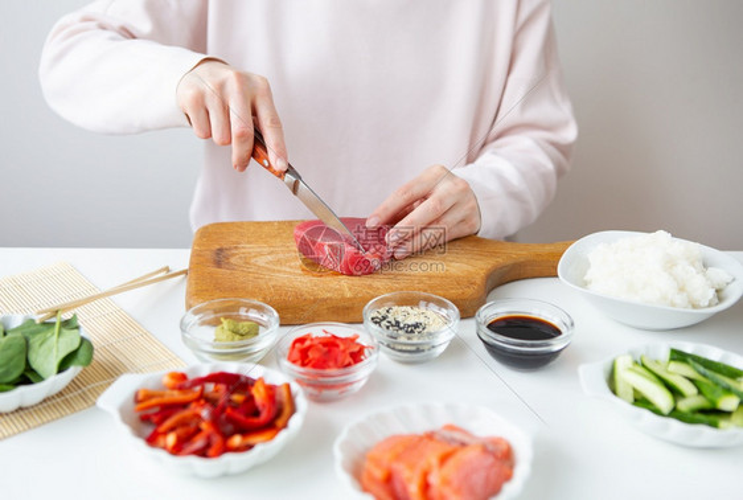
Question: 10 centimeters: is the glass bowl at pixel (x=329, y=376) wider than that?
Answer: no

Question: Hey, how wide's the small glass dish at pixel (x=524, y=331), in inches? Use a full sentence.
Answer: The real-world width of the small glass dish at pixel (x=524, y=331) is close to 3.4 inches.

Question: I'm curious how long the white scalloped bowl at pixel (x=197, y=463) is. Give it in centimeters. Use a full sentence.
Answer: The estimate for the length of the white scalloped bowl at pixel (x=197, y=463) is 15.1 centimeters.

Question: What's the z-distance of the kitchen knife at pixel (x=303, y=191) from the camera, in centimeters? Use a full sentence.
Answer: The estimated depth of the kitchen knife at pixel (x=303, y=191) from the camera is 102.9 centimeters.

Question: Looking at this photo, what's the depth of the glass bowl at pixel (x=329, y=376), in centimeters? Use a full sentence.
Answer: From the lens, the glass bowl at pixel (x=329, y=376) is about 80.5 centimeters away.

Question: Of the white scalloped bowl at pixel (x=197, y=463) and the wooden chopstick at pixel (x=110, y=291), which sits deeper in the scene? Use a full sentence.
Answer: Ranking the white scalloped bowl at pixel (x=197, y=463) and the wooden chopstick at pixel (x=110, y=291) by depth, the farther comes out as the wooden chopstick.

